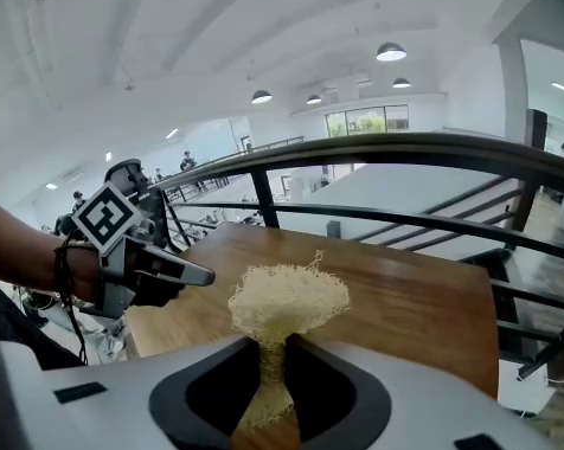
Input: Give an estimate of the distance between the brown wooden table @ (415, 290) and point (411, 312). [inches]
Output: In the real scene, the brown wooden table @ (415, 290) and point (411, 312) are separated by 2.3 inches, point to point.
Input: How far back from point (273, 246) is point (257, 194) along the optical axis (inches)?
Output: Seen from the camera, point (257, 194) lies further off than point (273, 246) by about 7.4 inches.
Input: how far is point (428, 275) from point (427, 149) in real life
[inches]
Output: A string stretched from point (427, 149) to point (428, 275) would measure 11.7 inches.
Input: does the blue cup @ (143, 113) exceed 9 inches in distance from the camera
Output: I'd need a view that shows the blue cup, and this one doesn't.
